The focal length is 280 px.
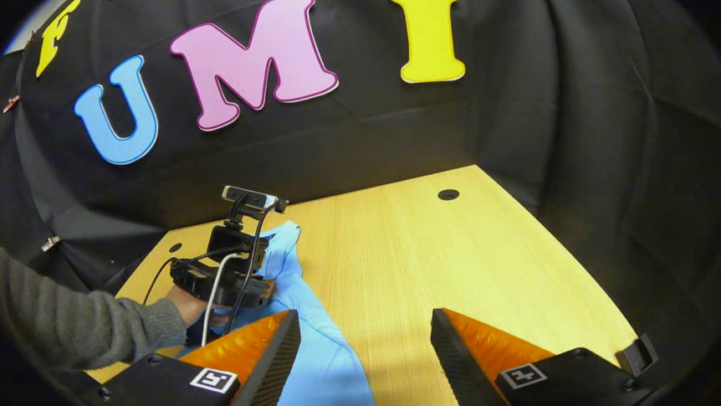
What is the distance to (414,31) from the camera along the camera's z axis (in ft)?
1.601

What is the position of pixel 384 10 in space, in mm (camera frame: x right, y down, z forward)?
(54, -486, 453)

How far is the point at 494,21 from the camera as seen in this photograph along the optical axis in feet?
1.503

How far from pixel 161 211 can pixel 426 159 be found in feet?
2.799

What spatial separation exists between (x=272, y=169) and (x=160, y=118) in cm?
36.4

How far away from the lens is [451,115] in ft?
2.105

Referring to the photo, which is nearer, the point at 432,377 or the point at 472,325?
the point at 472,325

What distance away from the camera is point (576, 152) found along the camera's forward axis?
530mm

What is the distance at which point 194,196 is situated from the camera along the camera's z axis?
710 millimetres

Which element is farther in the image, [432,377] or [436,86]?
[436,86]

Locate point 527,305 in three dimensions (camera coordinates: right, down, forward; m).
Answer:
(0.228, 0.160, 0.293)

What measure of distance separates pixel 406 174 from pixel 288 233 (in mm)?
368

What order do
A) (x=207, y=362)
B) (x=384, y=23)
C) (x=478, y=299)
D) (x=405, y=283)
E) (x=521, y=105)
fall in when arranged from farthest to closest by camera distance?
(x=521, y=105), (x=384, y=23), (x=405, y=283), (x=478, y=299), (x=207, y=362)

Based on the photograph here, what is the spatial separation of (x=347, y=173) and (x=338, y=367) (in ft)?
1.808

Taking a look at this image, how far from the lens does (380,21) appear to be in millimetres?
472

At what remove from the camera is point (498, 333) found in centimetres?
10.0

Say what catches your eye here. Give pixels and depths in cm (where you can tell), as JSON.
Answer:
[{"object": "grey sleeve", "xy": [74, 315]}, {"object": "table", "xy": [411, 264], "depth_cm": 44.1}, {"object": "shirt", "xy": [322, 373], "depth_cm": 27.9}]

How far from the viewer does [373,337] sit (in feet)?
1.055
